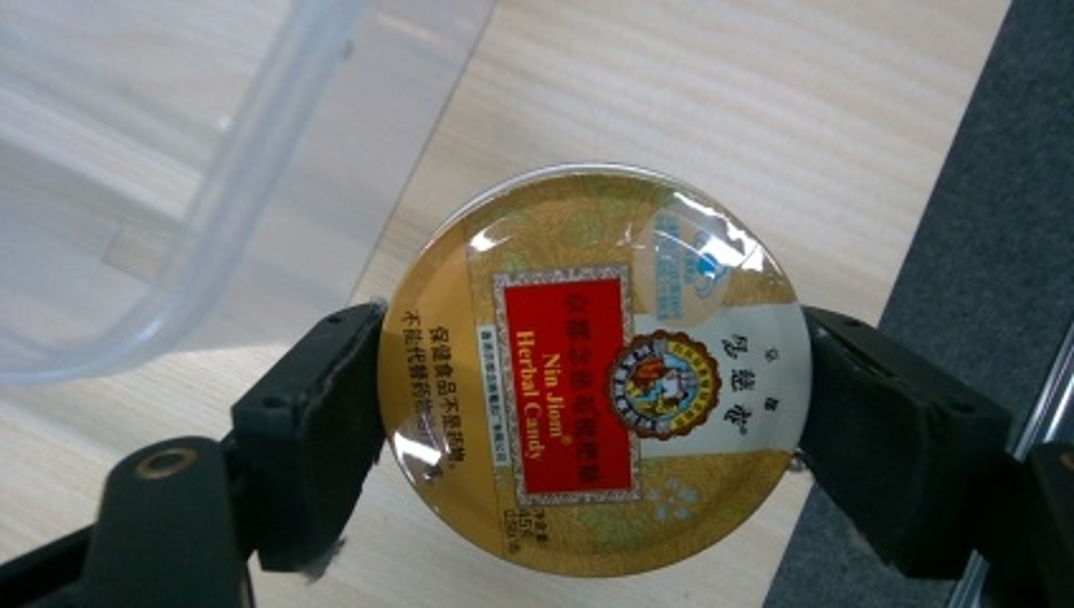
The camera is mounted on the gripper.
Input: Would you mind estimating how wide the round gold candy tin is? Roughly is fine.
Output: Roughly 6cm.
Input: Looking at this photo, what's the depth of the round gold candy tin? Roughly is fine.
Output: Roughly 8cm.
